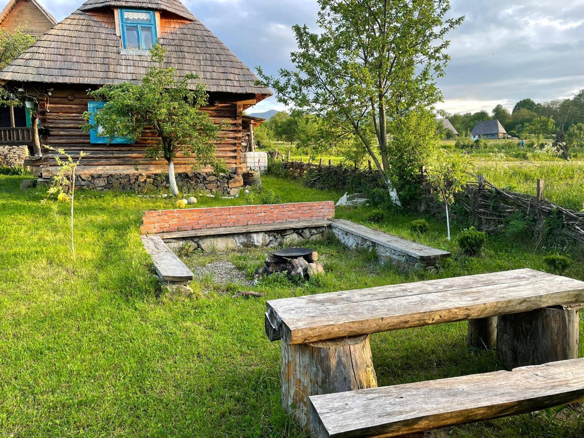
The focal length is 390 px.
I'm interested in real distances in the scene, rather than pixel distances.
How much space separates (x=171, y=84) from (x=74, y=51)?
3.56 m

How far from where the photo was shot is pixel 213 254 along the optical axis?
25.3ft

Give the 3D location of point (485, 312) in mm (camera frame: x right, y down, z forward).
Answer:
(1355, 650, 2723)

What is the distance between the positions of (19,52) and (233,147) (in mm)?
11896

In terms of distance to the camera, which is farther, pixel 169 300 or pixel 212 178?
pixel 212 178

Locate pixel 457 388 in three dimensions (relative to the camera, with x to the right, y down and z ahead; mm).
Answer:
(879, 897, 2064)

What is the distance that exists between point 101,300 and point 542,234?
6389mm

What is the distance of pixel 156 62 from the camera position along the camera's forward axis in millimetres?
10297

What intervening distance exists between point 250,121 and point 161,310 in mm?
15163

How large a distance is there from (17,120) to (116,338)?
20836 mm

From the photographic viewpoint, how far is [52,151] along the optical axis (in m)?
11.6

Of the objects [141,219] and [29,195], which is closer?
[141,219]

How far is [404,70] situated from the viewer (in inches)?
388

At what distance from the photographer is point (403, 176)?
30.7 ft

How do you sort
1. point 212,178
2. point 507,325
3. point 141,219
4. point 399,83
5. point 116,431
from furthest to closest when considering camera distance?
point 212,178
point 399,83
point 141,219
point 507,325
point 116,431

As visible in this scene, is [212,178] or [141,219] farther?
[212,178]

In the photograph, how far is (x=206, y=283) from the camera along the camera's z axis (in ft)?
18.1

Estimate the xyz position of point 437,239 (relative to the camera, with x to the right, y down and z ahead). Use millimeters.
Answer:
(2670, 378, 7156)

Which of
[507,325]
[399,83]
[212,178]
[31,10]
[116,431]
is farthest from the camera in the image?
[31,10]

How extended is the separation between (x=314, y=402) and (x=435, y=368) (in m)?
1.73

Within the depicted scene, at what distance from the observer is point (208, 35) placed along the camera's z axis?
13539 mm

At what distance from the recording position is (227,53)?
43.4 ft

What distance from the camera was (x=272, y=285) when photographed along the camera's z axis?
547 centimetres
